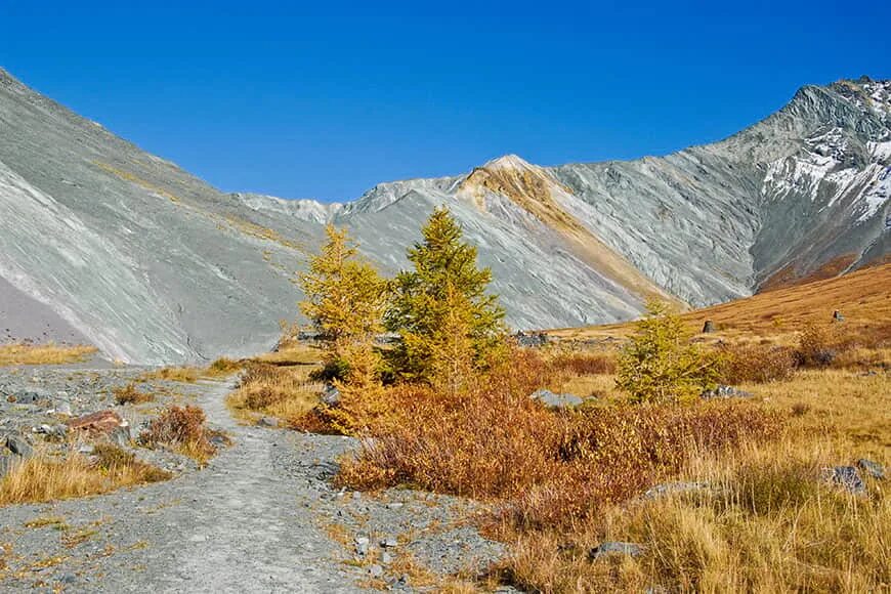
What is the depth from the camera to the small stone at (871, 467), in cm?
862.5
